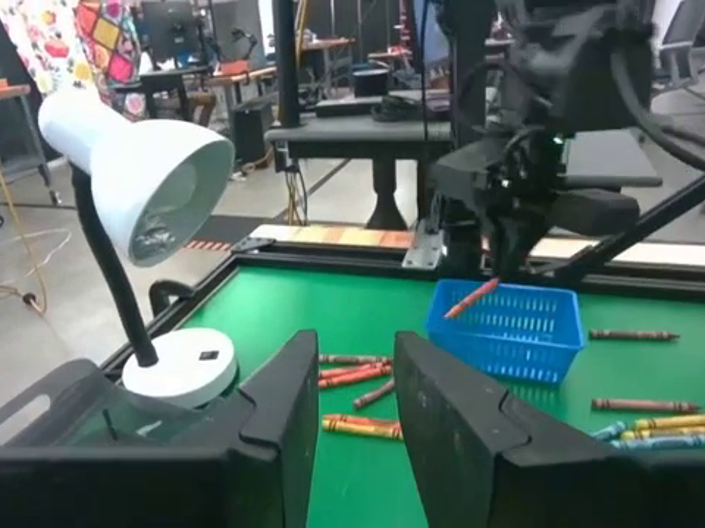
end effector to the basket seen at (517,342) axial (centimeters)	31.9
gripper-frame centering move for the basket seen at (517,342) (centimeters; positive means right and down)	(18.9, 17.3)
